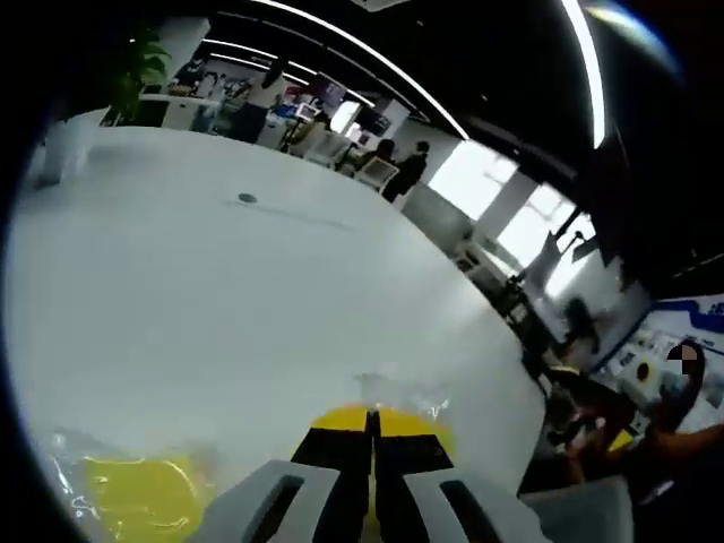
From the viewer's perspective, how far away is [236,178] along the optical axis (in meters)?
0.405

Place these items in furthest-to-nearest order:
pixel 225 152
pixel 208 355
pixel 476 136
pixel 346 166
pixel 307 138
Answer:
pixel 476 136 > pixel 346 166 > pixel 307 138 > pixel 225 152 > pixel 208 355

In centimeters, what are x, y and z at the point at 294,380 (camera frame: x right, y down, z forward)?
(-6.6, 7.3, 18.2)

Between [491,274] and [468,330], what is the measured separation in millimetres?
1741

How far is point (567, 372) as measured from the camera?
0.234m

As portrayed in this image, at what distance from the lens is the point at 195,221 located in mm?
243

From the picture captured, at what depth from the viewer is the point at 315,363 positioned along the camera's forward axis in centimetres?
20.8

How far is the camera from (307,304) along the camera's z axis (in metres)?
0.260

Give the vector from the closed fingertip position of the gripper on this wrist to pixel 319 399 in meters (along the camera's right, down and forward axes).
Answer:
(-0.042, 0.038, 0.057)

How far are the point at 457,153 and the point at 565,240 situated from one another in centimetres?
319.2

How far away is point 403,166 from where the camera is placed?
304.1cm

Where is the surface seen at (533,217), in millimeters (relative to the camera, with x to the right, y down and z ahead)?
(3052, -1437, 3670)

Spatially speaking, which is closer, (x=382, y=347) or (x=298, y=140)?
(x=382, y=347)

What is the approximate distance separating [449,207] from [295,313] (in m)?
1.436

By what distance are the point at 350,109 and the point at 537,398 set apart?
24.800 ft

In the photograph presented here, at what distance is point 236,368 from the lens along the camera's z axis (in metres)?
0.158

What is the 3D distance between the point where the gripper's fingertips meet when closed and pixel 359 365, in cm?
11.5

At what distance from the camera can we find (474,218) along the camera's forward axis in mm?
4505

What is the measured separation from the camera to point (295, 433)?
0.480 feet

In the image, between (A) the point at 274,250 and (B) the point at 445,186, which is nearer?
(A) the point at 274,250

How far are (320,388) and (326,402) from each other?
1.3 centimetres

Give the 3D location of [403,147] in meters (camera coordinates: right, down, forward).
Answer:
(0.807, -3.989, 5.668)

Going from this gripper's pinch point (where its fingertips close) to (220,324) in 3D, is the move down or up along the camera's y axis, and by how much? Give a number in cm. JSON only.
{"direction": "up", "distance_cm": 2.3}

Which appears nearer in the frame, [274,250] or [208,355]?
[208,355]

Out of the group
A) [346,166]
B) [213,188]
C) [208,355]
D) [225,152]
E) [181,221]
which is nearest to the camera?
[208,355]

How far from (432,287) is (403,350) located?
0.255 meters

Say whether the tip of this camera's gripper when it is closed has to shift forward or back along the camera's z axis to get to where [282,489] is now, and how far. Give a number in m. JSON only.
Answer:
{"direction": "back", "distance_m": 0.079}
